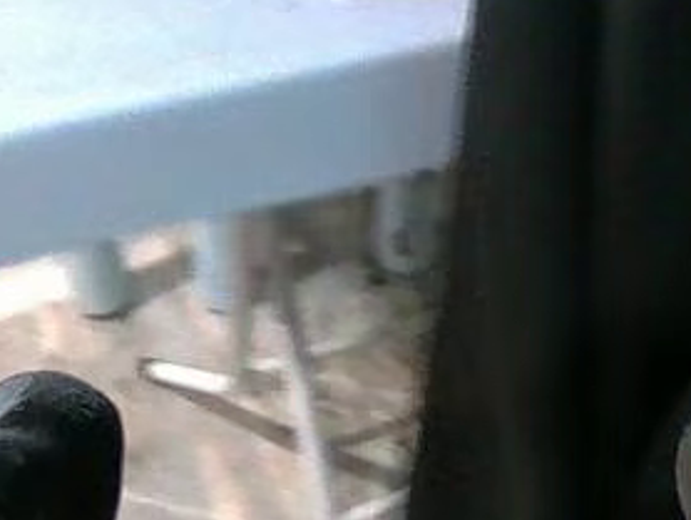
**Question:** Tell me the distance from the camera to the spot at pixel (284, 23). [cm]
**Answer:** about 31.3 cm

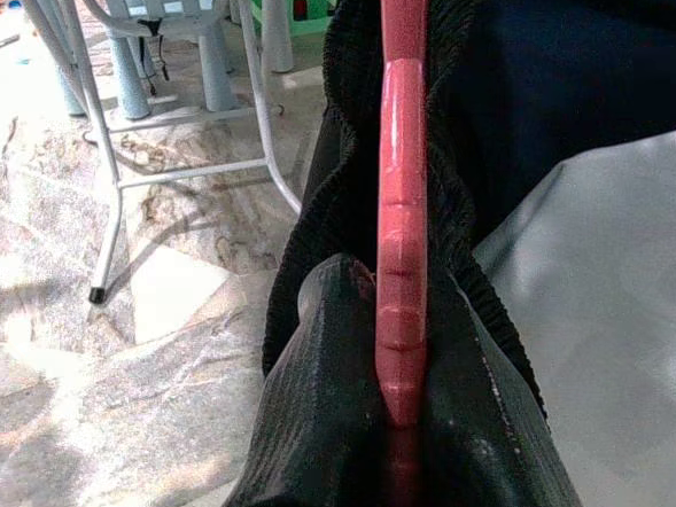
**Question:** Tell me the distance from the camera to the spot at pixel (216, 346). [cm]
**Answer:** about 88.9 cm

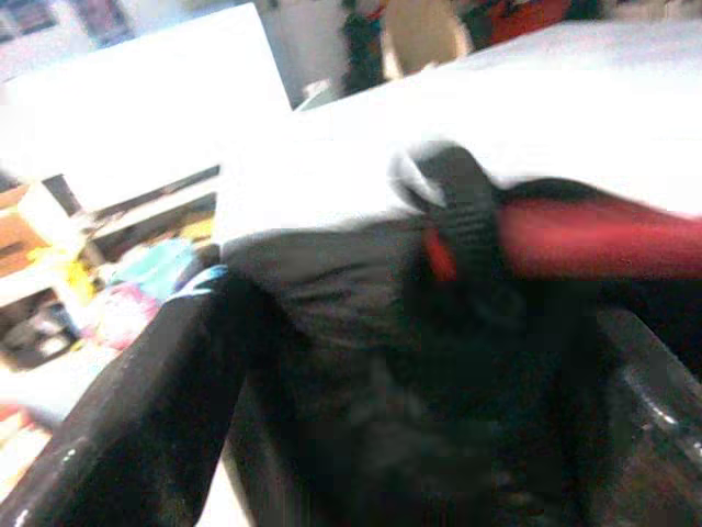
**Question:** Tell me the distance from the camera to the spot at pixel (174, 500). [cm]
**Answer:** about 6.3 cm

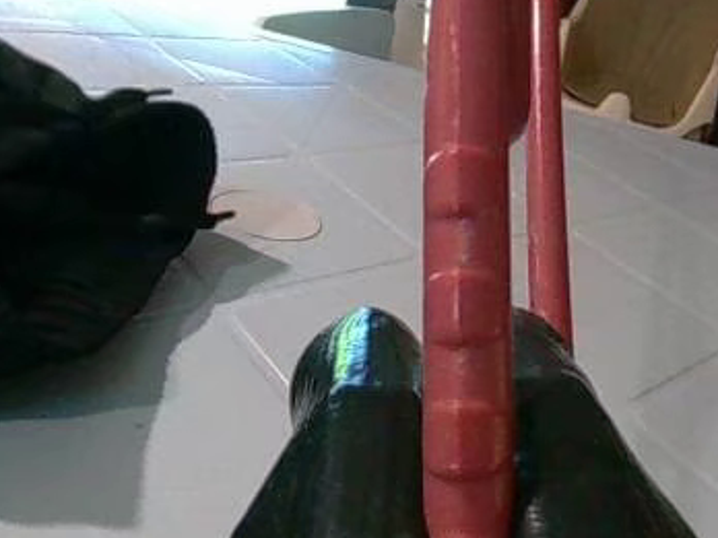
**Question:** Tell me the distance from the camera to the spot at pixel (653, 361). [cm]
**Answer:** about 30.2 cm

